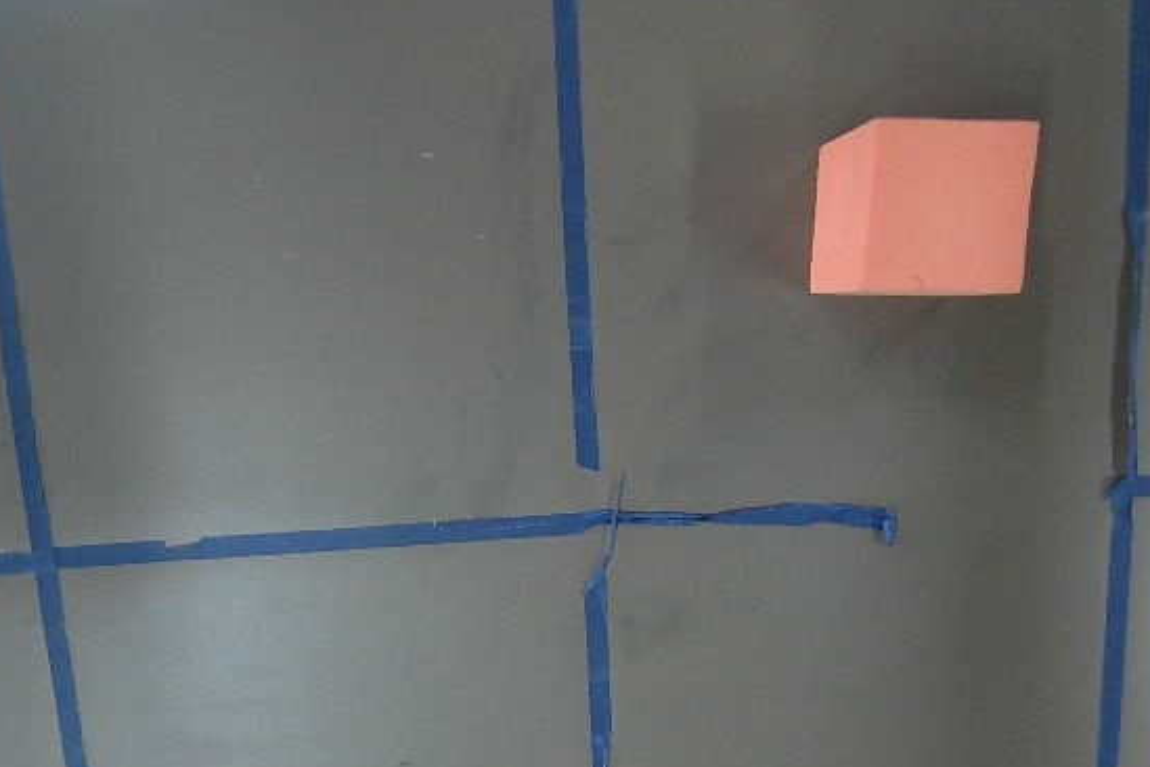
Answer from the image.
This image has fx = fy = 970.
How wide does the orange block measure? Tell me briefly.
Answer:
The real width of the orange block is roughly 0.081 m.
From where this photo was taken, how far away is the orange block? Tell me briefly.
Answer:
Relative to the camera, the orange block sits at a depth of 0.348 m.
